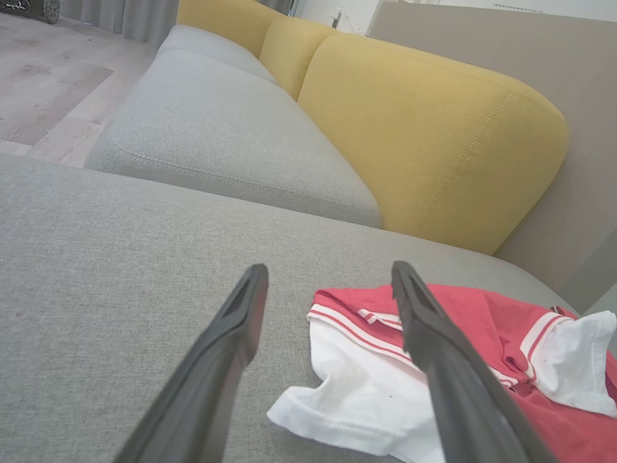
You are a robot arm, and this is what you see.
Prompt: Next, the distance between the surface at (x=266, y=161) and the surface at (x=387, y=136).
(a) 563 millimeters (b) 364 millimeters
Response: b

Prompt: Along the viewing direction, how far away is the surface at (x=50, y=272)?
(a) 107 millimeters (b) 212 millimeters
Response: b

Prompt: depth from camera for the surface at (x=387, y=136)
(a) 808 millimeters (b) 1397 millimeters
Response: a

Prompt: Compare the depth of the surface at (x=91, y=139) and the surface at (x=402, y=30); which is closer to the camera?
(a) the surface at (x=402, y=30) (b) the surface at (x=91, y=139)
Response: b

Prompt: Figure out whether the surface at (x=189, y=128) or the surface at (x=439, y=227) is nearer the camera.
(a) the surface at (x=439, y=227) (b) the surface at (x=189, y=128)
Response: b

